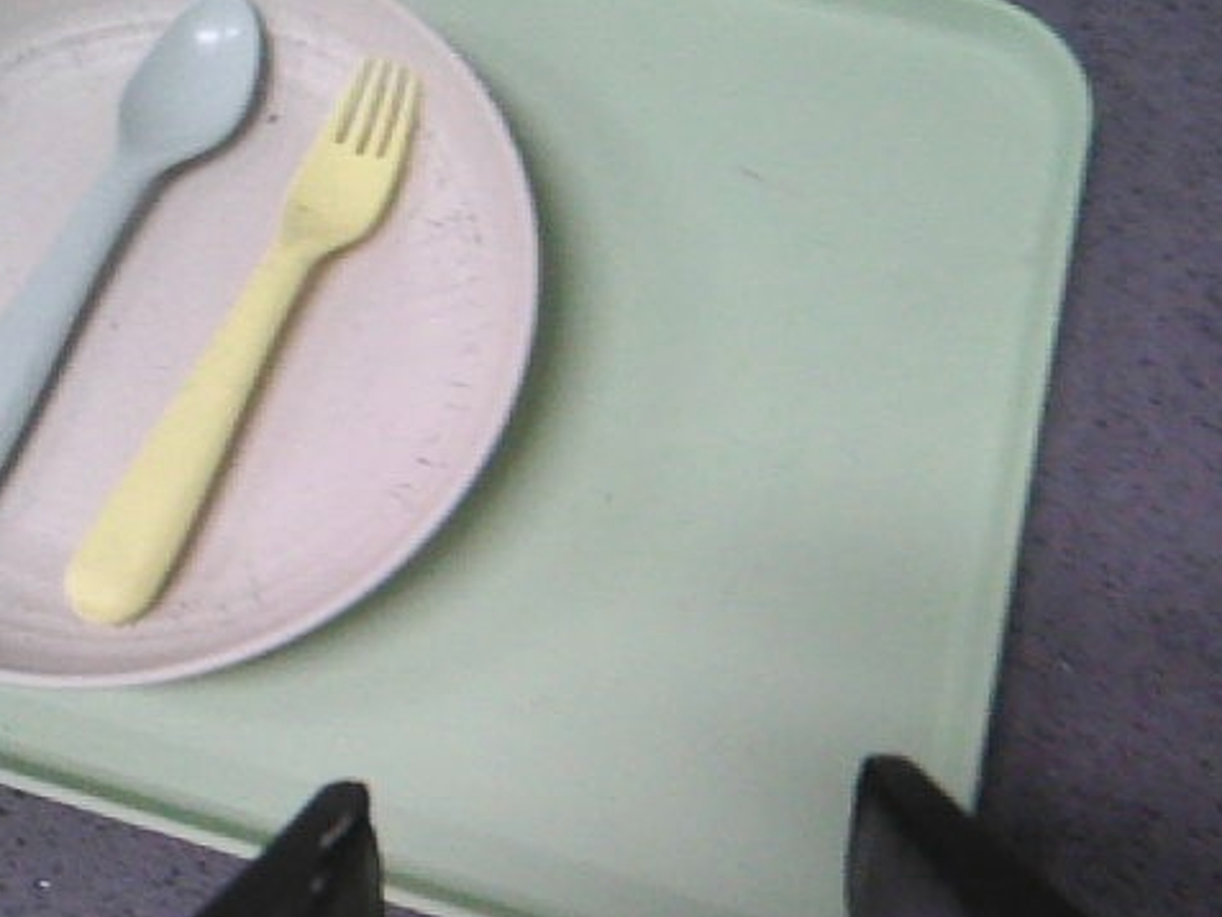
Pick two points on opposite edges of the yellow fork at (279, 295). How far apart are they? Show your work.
Real span ≈ 16.2 cm
Opposite edges: (92, 619), (409, 74)
Span in pixels = √((409 − 92)² + (619 − 74)²) = 630 px
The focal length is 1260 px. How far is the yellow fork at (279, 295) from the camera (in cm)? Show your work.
Depth = focal length × real span / span in pixels = 1260 × 16.2 / 630 = 32.4 cm
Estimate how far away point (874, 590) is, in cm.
30.8
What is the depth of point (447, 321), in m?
0.32
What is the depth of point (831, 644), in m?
0.30
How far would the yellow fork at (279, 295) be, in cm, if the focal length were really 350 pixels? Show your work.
Depth = focal length × real span / span in pixels = 350 × 16.2 / 630 = 9.0 cm
